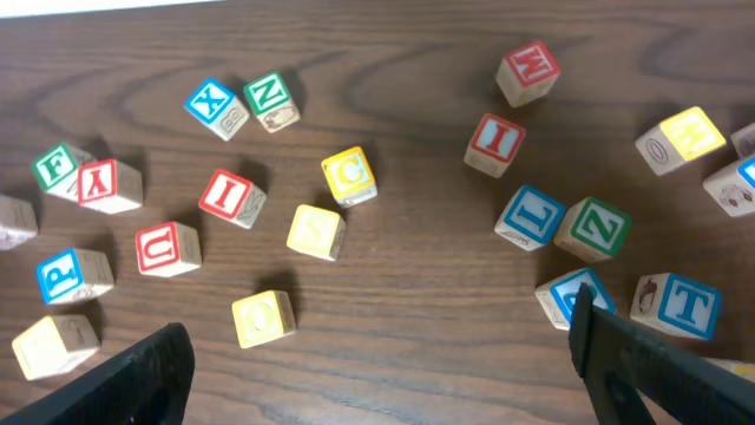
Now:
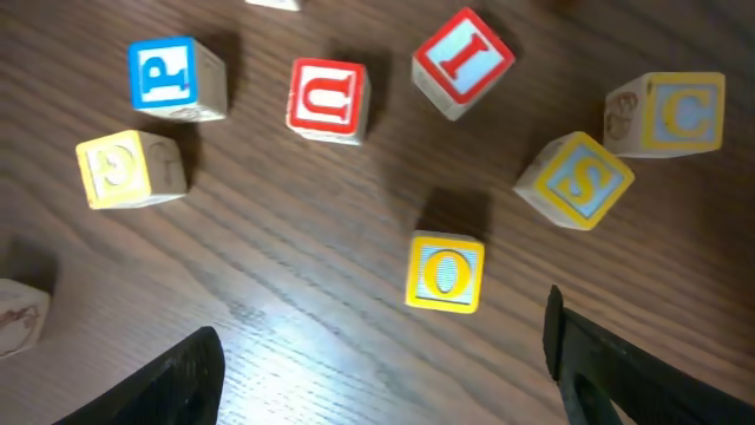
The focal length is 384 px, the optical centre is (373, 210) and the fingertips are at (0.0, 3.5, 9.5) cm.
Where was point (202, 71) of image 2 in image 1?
[84, 263]
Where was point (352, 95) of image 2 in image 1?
[171, 239]
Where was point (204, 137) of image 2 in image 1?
[103, 304]
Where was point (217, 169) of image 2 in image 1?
[117, 321]
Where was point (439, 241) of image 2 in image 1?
[247, 300]
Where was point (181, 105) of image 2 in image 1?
[74, 289]
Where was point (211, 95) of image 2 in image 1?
[96, 275]
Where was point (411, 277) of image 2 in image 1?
[239, 331]
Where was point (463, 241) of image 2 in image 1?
[261, 294]
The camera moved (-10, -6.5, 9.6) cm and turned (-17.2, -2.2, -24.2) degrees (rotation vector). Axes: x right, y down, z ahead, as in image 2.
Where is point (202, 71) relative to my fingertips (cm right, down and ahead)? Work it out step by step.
Same point in image 1: (84, 263)
Lens distortion: small
Without the rotation = (84, 263) rotated by (17.2, 2.2, 24.2) degrees = (120, 26)
Shift in x = 120 - 202 = -82 px
Pixels from centre = 120 - 373 = -253 px
Depth = (focal length × move right - pixels from centre × move ahead) / shift = (384 × (-10) - (-253) × 9.6) / (-82) = (-3840 - (-2428.8)) / (-82) = -1411.2 / (-82) = 17.2 cm
Right of the camera = (x - centre x) × depth / focal length = (202 - 373) × 17.2 / 384 = -7.7 cm
Down from the camera = (y - centre y) × depth / focal length = (71 - 210) × 17.2 / 384 = -6.2 cm
From the fingertips = (right, down, depth) - fingertips = (-7.7, -6.2, 17.2) - (0.0, 3.5, 9.5) = (-7.7, -9.7, 7.7) cm
Between the fingers? no
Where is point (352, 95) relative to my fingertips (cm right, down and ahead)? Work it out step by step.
Same point in image 1: (171, 239)
Lens distortion: small
Without the rotation = (171, 239) rotated by (17.2, 2.2, 24.2) degrees = (209, 39)
Shift in x = 209 - 352 = -143 px
Pixels from centre = 209 - 373 = -164 px
Depth = (focal length × move right - pixels from centre × move ahead) / shift = (384 × (-10) - (-164) × 9.6) / (-143) = (-3840 - (-1574.4)) / (-143) = -2265.6 / (-143) = 15.8 cm
Right of the camera = (x - centre x) × depth / focal length = (352 - 373) × 15.8 / 384 = -0.9 cm
Down from the camera = (y - centre y) × depth / focal length = (95 - 210) × 15.8 / 384 = -4.7 cm
From the fingertips = (right, down, depth) - fingertips = (-0.9, -4.7, 15.8) - (0.0, 3.5, 9.5) = (-0.9, -8.2, 6.3) cm
Between the fingers? no
